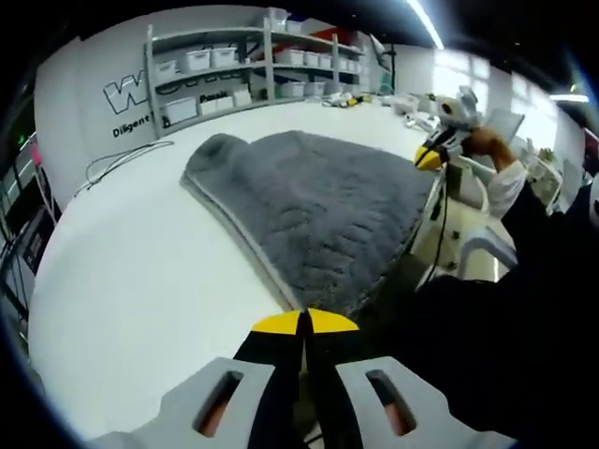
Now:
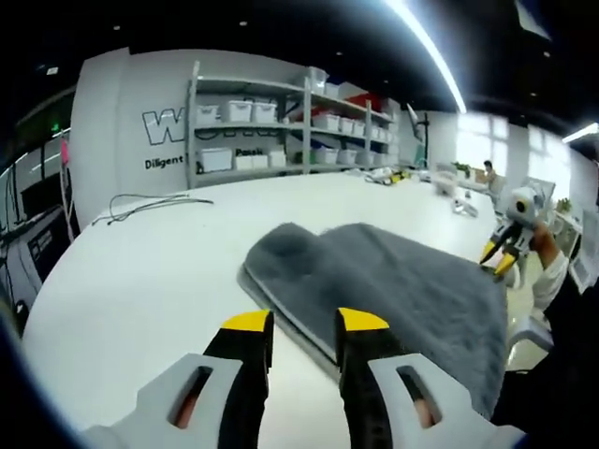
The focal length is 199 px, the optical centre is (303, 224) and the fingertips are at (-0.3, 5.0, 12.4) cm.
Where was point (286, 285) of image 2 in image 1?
[210, 174]
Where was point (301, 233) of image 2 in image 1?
[226, 137]
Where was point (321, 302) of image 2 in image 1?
[234, 183]
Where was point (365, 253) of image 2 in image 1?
[283, 149]
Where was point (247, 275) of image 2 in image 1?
[185, 177]
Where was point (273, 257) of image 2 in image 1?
[203, 159]
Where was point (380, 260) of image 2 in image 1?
[297, 154]
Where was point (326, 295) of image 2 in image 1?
[237, 176]
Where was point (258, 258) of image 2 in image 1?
[196, 162]
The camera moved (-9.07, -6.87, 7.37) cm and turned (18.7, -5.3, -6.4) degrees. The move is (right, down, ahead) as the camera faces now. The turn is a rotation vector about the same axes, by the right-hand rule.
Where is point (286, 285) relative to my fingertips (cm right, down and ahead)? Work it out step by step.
Same point in image 1: (210, 174)
Lens distortion: too large to triangulate
Estimated depth ≈ 23.4 cm
Right of the camera ≈ -2.0 cm
Down from the camera ≈ 7.5 cm
Offset = (right, down, depth) - fingertips = (-2.0, 7.5, 23.4) - (-0.3, 5.0, 12.4) = (-1.7, 2.5, 11.0) cm
Is that point where the fingertips would close? no
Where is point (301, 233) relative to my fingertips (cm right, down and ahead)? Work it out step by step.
Same point in image 1: (226, 137)
Lens distortion: too large to triangulate
Estimated depth ≈ 28.4 cm
Right of the camera = (x - centre x) · depth / focal length = (301 - 303) · 28.4 / 199 = -0.3 cm
Down from the camera = (y - centre y) · depth / focal length = (233 - 224) · 28.4 / 199 = 1.3 cm
Offset = (right, down, depth) - fingertips = (-0.3, 1.3, 28.4) - (-0.3, 5.0, 12.4) = (0.0, -3.7, 16.0) cm
Is that point where the fingertips would close? no
